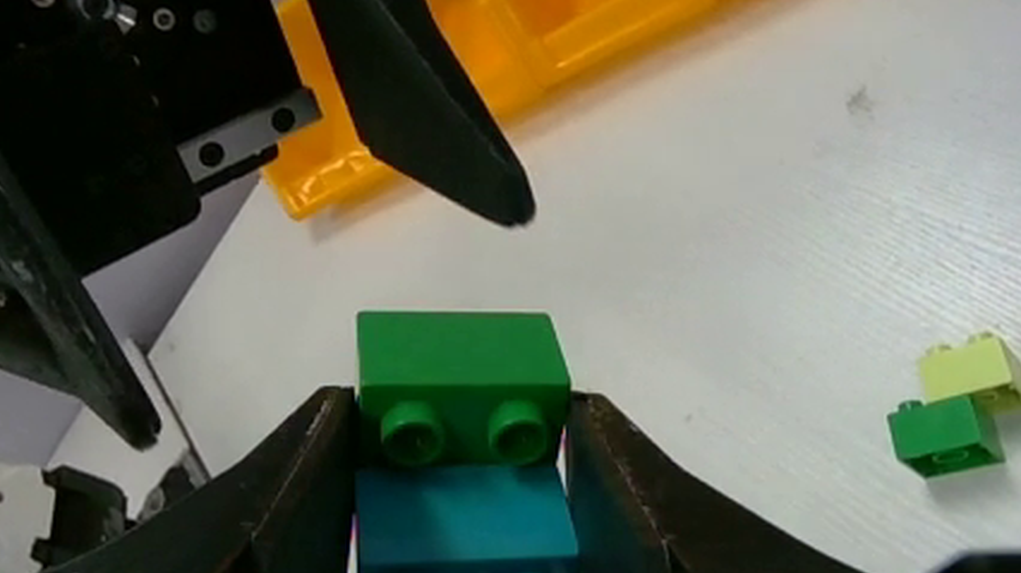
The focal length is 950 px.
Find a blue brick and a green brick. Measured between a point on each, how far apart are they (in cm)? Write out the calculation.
Blue brick: pixel (466, 545), depth: about 13.0 cm
Green brick: pixel (456, 387), depth: about 13.8 cm
Offset across the image: about 2.1 cm
Depth offset = 13.8 - 13.0 = 0.8 cm
Straight-line distance = sqrt(offset across the image^2 + depth offset^2) = sqrt(2.1^2 + 0.8^2) = 2.2 cm
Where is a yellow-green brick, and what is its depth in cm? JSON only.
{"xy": [983, 370], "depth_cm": 35.2}
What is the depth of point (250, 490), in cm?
10.0
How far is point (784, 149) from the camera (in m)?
0.486
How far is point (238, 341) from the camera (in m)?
0.768
